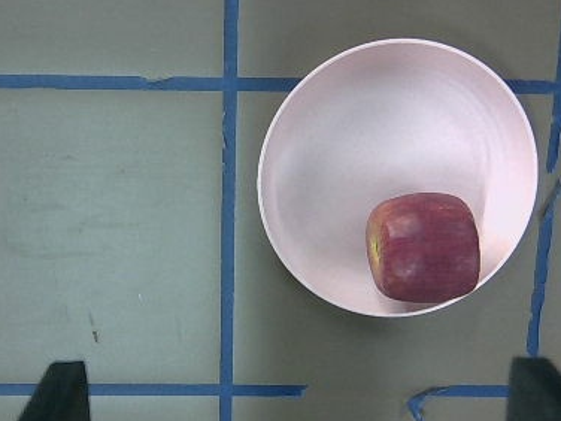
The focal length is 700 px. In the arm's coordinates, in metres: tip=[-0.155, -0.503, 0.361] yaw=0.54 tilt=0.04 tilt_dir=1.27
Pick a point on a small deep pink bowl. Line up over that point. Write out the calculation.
Small deep pink bowl: at (399, 117)
Spot straight below the gripper: (259, 179)
Offset right in the picture ~ 0.101 m
Offset up in the picture ~ 0.040 m
Picture right, in the arm's axes = (cos(yaw), sin(yaw)) = (cos(0.54), sin(0.54)) = (0.858, 0.514)
Picture up, in the arm's axes = (-sin(yaw), cos(yaw)) = (-0.514, 0.858)
Move = offset right * picture right + offset up * picture up = 0.101 * (0.858, 0.514) + 0.040 * (-0.514, 0.858) = (0.066, 0.086) m
New position = tip + move = (-0.155, -0.503) + (0.066, 0.086) = (-0.089, -0.417) m
Distance to move = sqrt(0.066**2 + 0.086**2) = 0.108 m
Lined up already (within 0.02 m)? 0.108 >= 0.02, so no
